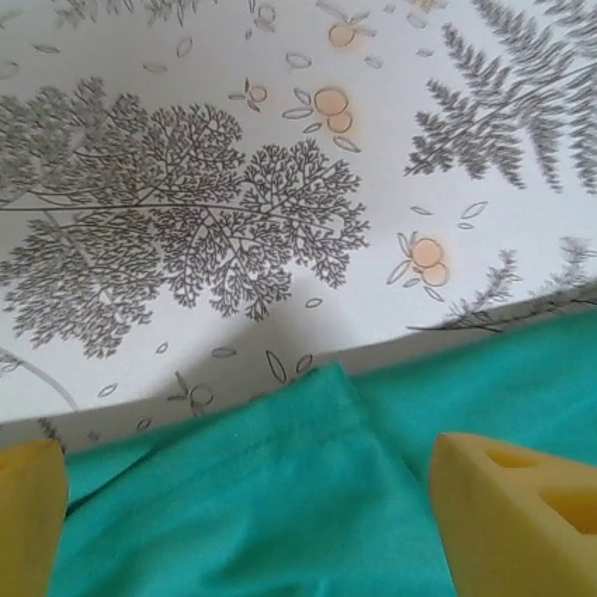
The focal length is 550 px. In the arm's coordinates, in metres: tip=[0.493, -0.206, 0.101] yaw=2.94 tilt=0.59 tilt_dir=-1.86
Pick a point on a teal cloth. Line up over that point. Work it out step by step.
Teal cloth: at (291, 495)
Going straight down, the gripper lands at: (233, 405)
Offset right in the image ≈ 0.017 m
Offset up in the image ≈ -0.026 m
Image right, in the arm's axes = (cos(yaw), sin(yaw)) = (cos(2.94), sin(2.94)) = (-0.980, 0.200)
Image up, in the arm's axes = (-sin(yaw), cos(yaw)) = (-0.200, -0.980)
Move = offset right × image right + offset up × image up = 0.017 × (-0.980, 0.200) + (-0.026) × (-0.200, -0.980) = (-0.011, 0.029) m
Target = tip + move = (0.493, -0.206) + (-0.011, 0.029) = (0.482, -0.177) m
Distance to move = √((-0.011)² + 0.029²) = 0.031 m
Already lined up (within 0.02 m)? 0.031 ≥ 0.02, so no
